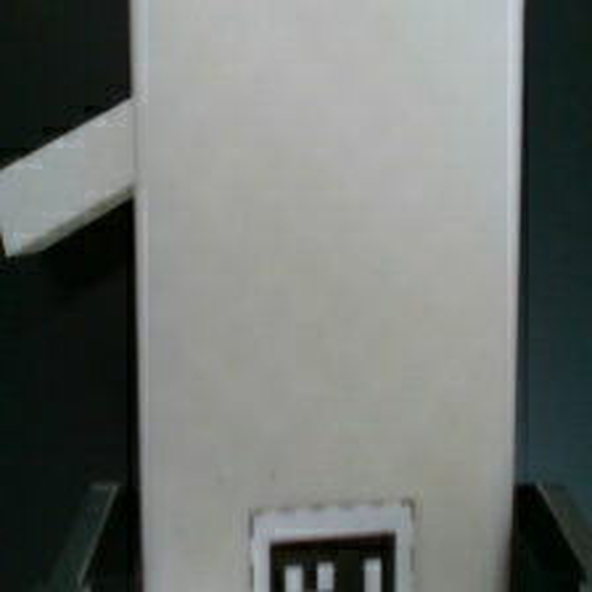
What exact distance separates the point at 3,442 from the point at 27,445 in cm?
1.2

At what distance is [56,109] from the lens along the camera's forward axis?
20.9cm

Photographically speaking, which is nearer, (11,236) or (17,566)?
(11,236)

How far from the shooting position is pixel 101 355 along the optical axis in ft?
0.71

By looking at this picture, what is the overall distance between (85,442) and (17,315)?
49mm

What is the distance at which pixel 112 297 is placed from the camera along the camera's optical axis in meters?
0.22

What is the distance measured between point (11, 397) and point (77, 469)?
3.8 cm

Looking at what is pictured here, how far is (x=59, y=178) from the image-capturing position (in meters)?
0.18

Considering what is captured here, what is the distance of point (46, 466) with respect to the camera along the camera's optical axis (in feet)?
0.71

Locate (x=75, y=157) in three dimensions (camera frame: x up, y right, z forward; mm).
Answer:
(33, -97, 181)

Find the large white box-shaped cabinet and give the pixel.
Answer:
(318,265)

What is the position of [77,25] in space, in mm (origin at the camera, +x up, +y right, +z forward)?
(74, -110, 208)

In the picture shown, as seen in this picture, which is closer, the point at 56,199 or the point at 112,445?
the point at 56,199

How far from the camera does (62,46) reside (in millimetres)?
207

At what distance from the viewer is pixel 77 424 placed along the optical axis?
8.56 inches

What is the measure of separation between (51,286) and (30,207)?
0.126 feet

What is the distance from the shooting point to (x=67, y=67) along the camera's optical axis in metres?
0.21
